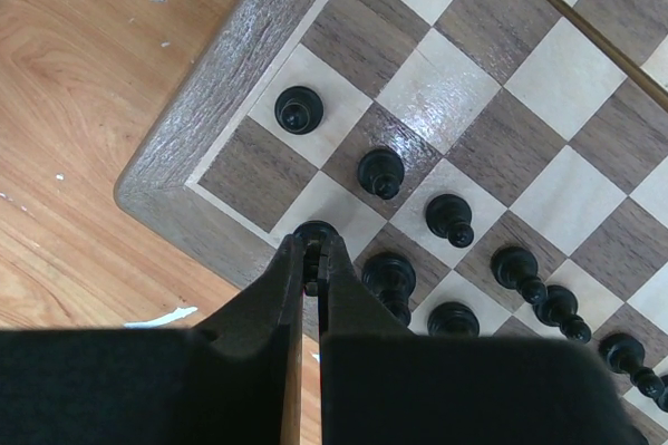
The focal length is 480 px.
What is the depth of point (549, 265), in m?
0.175
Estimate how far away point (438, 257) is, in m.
0.174
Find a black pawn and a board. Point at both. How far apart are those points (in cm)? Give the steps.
Black pawn: pixel (446, 210), depth ~ 16.4 cm
Board: pixel (460, 76), depth ~ 15.7 cm
Difference in the image plane ~ 4.4 cm
Depth difference = 16.4 - 15.7 = 0.7 cm
Straight-line distance = sqrt(difference in the image plane**2 + depth difference**2) = sqrt(4.4**2 + 0.7**2) = 4.5 cm
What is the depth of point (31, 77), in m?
0.183
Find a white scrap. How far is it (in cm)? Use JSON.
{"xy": [181, 312], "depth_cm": 20.9}
